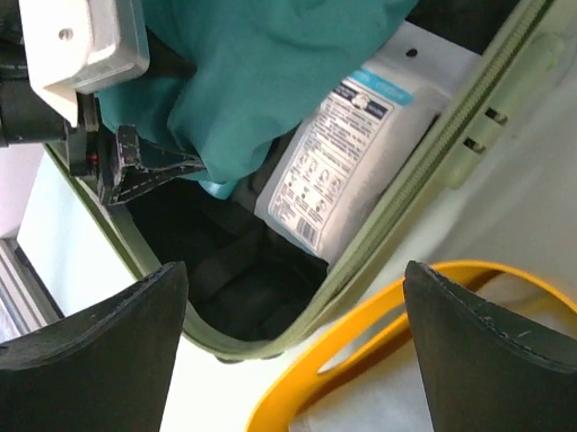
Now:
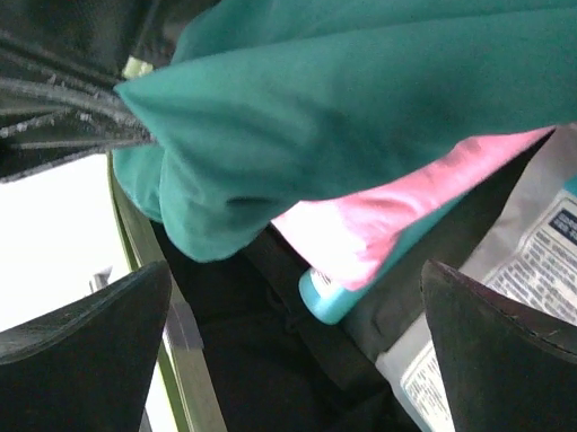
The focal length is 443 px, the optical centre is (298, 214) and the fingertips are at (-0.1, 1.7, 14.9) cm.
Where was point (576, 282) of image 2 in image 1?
[344, 116]
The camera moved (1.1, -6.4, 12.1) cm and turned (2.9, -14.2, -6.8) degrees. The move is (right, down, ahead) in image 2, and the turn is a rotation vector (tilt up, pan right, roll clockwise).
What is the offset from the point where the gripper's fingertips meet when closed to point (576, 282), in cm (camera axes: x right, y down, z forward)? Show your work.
Same point in image 1: (344, 116)
Lens distortion: small
Without the rotation = (344, 116) rotated by (-2.9, 14.2, 6.8) degrees = (470, 147)
Disparity in y = 147 − 282 = -135 px
Pixels from centre = 147 − 214 = -67 px
Depth = (focal length × move down − pixels from centre × move ahead) / disparity = (443 × (-6.4) − (-67) × 12.1) / (-135) = (-2835.2 − (-810.7)) / (-135) = -2024.5 / (-135) = 15.0 cm
Right of the camera ≈ 9.6 cm
Down from the camera ≈ 2.4 cm
From the fingertips = (right, down, depth) − fingertips = (9.6, 2.4, 15.0) − (-0.1, 1.7, 14.9) = (9.7, 0.7, 0.1) cm
If I closed now, would that point be between the fingertips? no
